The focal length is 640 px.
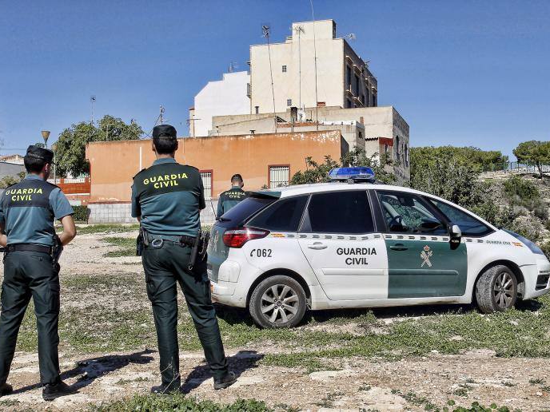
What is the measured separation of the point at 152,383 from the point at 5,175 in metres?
56.3

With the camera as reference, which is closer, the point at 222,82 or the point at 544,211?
the point at 544,211

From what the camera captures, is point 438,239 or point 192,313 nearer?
point 192,313

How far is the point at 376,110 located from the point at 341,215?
129 feet

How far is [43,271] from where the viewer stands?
470 centimetres

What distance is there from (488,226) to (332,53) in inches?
1758

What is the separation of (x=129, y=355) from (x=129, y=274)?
5636 mm

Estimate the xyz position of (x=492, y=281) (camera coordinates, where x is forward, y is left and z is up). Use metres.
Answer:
(7.74, -2.66, -0.92)

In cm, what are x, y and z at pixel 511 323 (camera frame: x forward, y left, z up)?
(726, -271, -135)

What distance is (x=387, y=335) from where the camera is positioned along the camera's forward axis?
6731mm

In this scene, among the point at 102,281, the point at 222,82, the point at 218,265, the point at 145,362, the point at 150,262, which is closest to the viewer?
the point at 150,262

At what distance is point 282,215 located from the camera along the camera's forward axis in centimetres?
729

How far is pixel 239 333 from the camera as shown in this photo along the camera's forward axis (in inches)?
275

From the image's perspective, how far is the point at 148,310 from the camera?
27.6ft

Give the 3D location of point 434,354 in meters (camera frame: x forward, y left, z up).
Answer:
(5.91, -1.48, -1.39)

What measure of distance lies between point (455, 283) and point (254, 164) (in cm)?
2404

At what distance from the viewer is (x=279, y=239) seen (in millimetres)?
7141

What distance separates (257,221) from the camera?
284 inches

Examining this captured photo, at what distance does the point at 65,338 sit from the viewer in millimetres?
7020

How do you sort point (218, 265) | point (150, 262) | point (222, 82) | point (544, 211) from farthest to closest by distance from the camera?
point (222, 82), point (544, 211), point (218, 265), point (150, 262)

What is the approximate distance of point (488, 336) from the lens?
21.7 ft

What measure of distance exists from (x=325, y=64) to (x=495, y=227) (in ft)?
146

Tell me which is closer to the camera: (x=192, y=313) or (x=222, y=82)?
(x=192, y=313)
